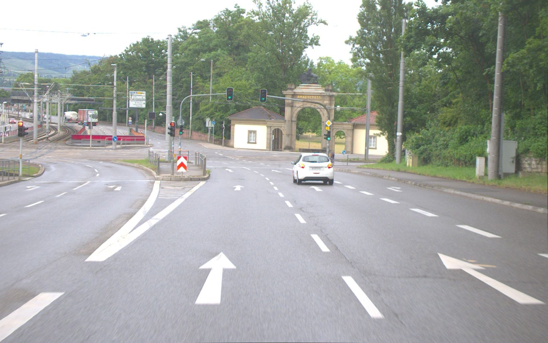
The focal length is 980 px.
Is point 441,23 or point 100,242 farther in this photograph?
point 441,23

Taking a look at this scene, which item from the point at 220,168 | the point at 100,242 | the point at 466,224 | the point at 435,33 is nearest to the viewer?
the point at 100,242

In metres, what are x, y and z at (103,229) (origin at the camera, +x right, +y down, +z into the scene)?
(-3.11, 1.12, 17.99)

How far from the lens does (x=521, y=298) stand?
994 centimetres

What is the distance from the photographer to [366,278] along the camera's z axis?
11384mm

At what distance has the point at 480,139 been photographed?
53038mm

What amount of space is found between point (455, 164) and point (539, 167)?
31.9ft

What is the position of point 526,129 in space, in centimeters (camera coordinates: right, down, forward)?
(1269, -192, 4889)

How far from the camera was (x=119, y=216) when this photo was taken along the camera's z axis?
21.4m

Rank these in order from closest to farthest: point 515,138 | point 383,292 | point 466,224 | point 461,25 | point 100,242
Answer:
point 383,292
point 100,242
point 466,224
point 515,138
point 461,25

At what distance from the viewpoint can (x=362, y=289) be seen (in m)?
10.5

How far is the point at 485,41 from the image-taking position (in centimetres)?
5959

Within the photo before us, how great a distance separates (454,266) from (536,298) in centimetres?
284

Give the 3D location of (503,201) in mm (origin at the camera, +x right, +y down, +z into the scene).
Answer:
(6673, 951, 28213)

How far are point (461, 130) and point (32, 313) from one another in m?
55.1

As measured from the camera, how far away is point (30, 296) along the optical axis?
9976mm

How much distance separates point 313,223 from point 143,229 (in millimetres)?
3445

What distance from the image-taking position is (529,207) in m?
25.2

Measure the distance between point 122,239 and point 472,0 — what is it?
1772 inches

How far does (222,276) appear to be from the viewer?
451 inches

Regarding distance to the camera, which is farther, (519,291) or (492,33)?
(492,33)

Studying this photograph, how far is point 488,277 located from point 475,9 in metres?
41.9

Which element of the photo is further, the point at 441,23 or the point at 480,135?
the point at 441,23
